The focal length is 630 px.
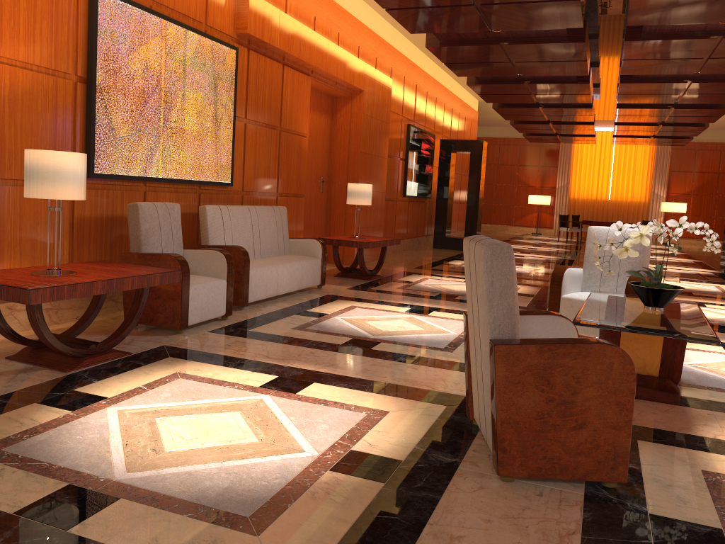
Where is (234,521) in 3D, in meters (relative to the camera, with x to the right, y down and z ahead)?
(-0.43, 0.93, 2.11)

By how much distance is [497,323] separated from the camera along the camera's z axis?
253 centimetres

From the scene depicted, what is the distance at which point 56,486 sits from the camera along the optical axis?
7.49 feet

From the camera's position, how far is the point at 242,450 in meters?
2.69

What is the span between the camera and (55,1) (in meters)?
4.47

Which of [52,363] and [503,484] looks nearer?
[503,484]

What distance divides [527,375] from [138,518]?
58.8 inches

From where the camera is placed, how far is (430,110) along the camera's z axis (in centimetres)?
1395

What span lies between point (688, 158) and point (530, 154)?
220 inches

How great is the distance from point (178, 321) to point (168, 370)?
904mm

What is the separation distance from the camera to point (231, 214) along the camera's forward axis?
20.5ft

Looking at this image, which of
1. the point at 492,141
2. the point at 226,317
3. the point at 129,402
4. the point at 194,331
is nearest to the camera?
the point at 129,402

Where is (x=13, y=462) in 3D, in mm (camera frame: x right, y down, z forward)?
(-1365, 843, 2456)

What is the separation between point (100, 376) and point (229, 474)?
1504 mm

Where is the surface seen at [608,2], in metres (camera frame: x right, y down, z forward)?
(3.63, -3.61, 9.27)

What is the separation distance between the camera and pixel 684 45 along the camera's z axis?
8085 millimetres

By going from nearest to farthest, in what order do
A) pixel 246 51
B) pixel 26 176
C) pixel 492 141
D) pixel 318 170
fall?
pixel 26 176
pixel 246 51
pixel 318 170
pixel 492 141

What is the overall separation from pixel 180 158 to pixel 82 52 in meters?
1.35

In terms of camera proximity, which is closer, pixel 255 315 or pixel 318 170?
pixel 255 315

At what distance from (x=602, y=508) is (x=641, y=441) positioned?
2.78 feet

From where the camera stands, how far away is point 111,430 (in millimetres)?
2824

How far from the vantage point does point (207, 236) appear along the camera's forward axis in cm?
593

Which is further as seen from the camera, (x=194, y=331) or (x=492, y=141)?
(x=492, y=141)
